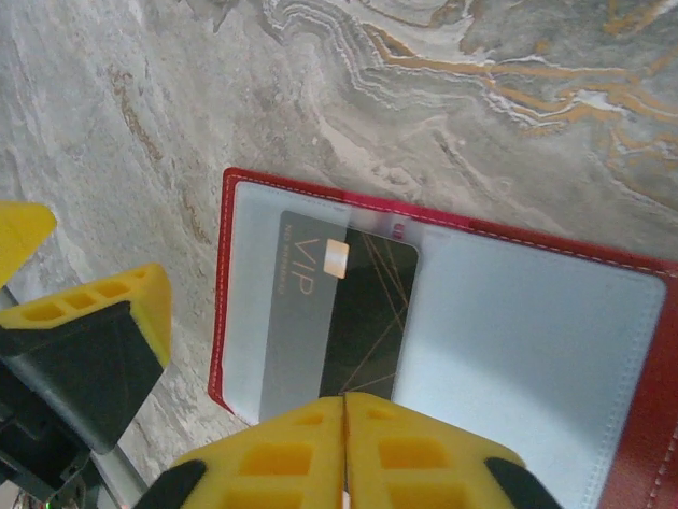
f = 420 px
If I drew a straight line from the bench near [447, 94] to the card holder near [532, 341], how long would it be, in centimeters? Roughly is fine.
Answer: roughly 7 centimeters
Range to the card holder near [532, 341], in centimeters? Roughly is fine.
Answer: I'd estimate 11 centimeters.
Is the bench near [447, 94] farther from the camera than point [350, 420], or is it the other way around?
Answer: The bench near [447, 94] lies farther out.
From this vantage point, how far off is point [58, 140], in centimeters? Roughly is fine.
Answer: Roughly 28 centimeters.
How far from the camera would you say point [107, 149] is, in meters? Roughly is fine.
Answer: 0.24 meters or so.
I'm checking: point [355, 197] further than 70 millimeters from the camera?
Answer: yes
